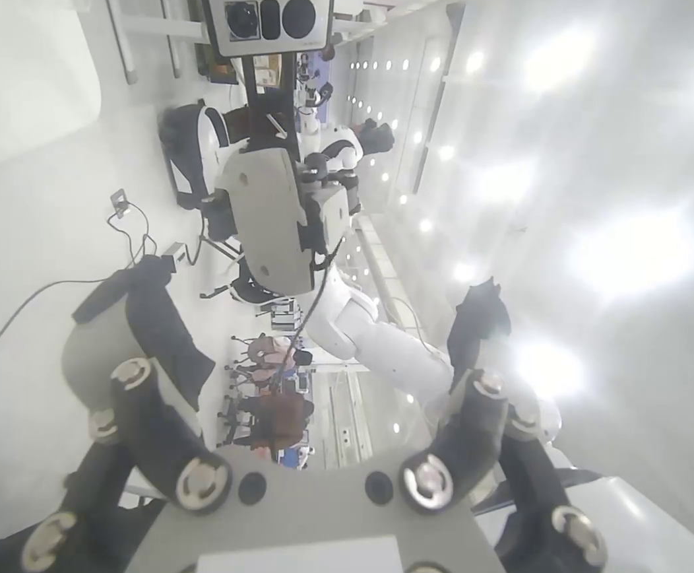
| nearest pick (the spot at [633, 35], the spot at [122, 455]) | the spot at [122, 455] |
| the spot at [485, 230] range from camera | 4.92 m |
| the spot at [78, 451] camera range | 1.17 m |
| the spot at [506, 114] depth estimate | 4.43 m |
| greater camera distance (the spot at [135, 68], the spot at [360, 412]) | the spot at [360, 412] |
